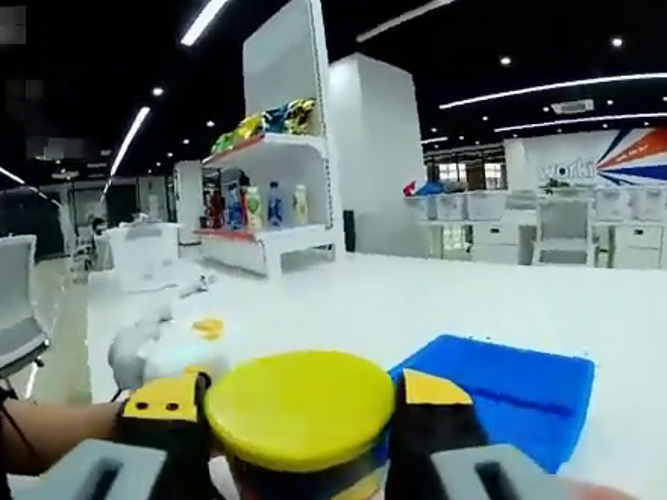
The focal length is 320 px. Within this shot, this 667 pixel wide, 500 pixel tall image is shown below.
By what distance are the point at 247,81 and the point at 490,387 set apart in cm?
194.5

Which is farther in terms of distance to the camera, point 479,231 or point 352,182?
point 352,182

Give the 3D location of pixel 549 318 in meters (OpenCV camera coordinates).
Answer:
(0.455, 0.153, 0.550)

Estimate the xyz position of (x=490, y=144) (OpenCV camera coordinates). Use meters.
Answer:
(3.088, -1.943, 5.429)

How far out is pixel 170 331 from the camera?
0.675m

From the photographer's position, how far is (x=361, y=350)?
22.20 inches

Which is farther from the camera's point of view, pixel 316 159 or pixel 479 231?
pixel 479 231

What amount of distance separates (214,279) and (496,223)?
2096mm

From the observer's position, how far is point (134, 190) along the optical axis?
204.58 inches

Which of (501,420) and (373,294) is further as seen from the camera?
(373,294)

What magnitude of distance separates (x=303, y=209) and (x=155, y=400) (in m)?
1.302

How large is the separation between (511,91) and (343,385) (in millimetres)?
5514

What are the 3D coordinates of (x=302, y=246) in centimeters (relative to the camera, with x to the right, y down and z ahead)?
(-12.2, -1.5, 125.6)

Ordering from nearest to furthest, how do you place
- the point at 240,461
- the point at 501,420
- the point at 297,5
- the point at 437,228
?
the point at 240,461 < the point at 501,420 < the point at 297,5 < the point at 437,228

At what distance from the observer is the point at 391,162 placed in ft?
10.062

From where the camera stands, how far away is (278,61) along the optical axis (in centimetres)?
144.5

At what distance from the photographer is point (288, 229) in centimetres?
122.2

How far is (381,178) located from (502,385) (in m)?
2.753

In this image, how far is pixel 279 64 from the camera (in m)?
1.442

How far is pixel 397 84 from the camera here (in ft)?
10.571

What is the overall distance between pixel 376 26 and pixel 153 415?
3.520 metres

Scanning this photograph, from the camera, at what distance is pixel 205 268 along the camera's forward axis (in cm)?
139.9

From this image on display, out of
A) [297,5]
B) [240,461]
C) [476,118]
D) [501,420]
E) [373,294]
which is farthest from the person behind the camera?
[476,118]
